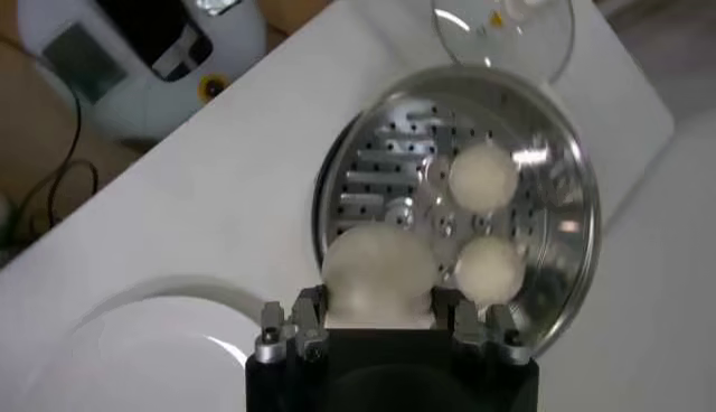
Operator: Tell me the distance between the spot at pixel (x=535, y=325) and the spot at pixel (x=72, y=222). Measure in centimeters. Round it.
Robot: 55 centimeters
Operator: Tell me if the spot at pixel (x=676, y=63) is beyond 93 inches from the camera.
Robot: no
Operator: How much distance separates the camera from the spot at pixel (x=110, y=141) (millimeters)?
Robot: 1083 millimeters
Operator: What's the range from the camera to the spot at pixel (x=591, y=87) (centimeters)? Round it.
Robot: 69 centimeters
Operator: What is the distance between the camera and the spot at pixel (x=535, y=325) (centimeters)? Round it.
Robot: 39 centimeters
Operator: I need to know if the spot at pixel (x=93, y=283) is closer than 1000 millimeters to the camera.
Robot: yes
